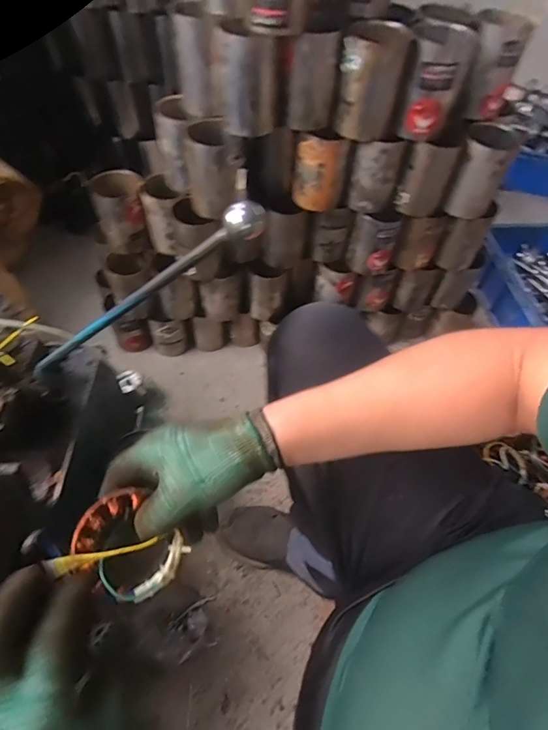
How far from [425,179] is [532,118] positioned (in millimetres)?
1175

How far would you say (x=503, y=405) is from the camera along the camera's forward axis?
1.156ft

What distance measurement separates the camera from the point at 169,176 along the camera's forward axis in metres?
0.795

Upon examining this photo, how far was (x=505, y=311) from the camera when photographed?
1.127m

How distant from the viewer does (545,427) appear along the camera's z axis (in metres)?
0.292

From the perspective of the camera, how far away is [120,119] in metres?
1.295

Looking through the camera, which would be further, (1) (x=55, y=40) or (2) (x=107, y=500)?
(1) (x=55, y=40)

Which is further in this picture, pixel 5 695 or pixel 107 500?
pixel 107 500

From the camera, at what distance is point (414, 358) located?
36.5 cm

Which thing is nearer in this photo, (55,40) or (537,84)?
(55,40)

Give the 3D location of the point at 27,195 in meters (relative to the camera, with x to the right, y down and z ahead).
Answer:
(-0.549, -0.379, 0.948)

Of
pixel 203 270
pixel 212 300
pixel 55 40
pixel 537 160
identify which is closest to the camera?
pixel 203 270

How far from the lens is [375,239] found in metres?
0.809

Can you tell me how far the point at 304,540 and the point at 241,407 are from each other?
35.2cm

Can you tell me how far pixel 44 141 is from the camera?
45.70 inches

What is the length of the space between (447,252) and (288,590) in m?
0.728

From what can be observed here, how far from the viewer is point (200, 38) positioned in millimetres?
646

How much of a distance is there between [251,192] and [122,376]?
467 mm

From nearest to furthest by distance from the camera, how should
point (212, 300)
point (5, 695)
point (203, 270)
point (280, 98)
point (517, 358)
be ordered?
point (5, 695)
point (517, 358)
point (280, 98)
point (203, 270)
point (212, 300)

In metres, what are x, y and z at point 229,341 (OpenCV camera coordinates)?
(-0.110, -0.058, 1.066)

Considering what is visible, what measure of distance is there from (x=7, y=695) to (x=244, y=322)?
82.1 centimetres

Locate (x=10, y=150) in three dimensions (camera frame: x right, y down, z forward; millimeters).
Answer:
(-681, -554, 1100)

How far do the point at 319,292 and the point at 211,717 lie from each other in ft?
2.586
